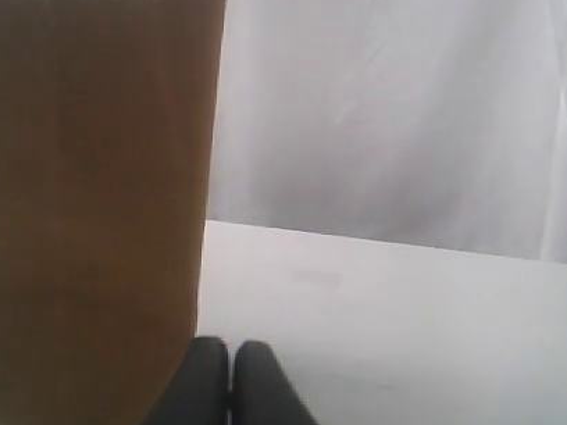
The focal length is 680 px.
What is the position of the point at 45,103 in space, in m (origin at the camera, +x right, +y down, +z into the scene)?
(-0.105, -0.048, 0.295)

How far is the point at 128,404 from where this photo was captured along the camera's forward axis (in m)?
0.370

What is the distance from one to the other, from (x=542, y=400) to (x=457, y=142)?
371 millimetres

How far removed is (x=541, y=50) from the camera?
29.24 inches

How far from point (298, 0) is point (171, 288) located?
0.490 meters

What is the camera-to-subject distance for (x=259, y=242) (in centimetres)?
72.2

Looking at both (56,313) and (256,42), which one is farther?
(256,42)

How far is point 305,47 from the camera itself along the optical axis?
77.6cm

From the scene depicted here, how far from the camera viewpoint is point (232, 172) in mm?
844

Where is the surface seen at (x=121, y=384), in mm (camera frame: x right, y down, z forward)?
(-87, 92, 364)

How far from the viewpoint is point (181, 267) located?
1.172 ft

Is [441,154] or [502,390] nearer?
[502,390]

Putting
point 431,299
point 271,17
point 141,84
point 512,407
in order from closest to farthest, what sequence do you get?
point 141,84 → point 512,407 → point 431,299 → point 271,17

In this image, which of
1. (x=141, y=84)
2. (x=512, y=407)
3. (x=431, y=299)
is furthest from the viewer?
(x=431, y=299)

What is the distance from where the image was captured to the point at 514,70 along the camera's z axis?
755 millimetres

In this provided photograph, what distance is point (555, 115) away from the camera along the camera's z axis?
76.7cm

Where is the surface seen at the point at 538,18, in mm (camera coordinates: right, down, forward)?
(260, -199, 730)

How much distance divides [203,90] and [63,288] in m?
0.119

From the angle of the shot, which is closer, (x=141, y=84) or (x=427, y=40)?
(x=141, y=84)

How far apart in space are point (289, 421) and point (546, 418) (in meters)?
0.434

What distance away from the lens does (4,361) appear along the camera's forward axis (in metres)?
0.348

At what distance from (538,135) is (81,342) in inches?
23.46

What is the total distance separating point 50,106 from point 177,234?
0.090 m
